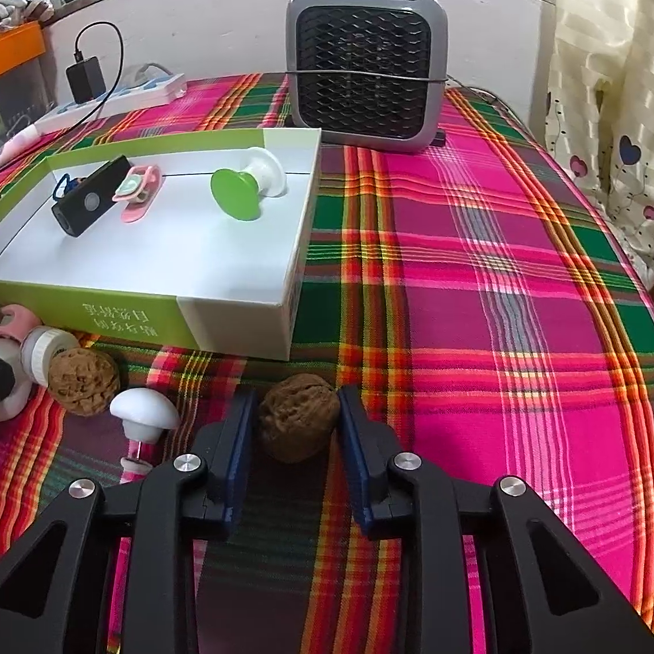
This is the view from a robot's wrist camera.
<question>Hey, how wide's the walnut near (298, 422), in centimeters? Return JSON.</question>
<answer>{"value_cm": 2.5}</answer>
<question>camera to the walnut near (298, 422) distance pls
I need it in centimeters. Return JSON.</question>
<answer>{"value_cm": 10.0}</answer>
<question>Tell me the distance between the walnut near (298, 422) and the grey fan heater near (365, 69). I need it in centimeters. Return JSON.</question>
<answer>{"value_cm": 22.3}</answer>
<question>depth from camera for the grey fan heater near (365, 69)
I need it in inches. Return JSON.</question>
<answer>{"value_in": 7.8}</answer>
